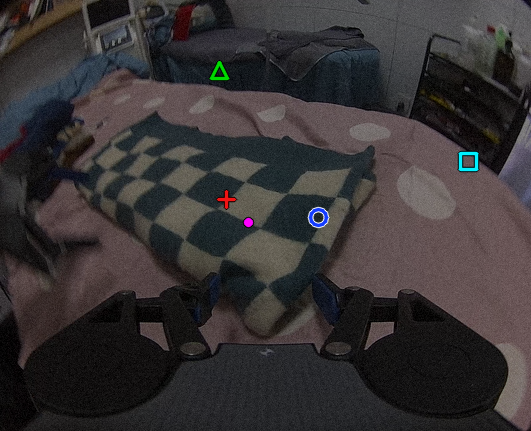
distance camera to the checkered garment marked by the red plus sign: 23.6 centimetres.
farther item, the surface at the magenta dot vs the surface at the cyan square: The surface at the cyan square.
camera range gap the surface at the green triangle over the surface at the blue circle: 86.3 centimetres.
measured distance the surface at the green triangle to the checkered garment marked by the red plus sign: 110.4 centimetres.
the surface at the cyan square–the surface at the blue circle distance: 27.9 centimetres.
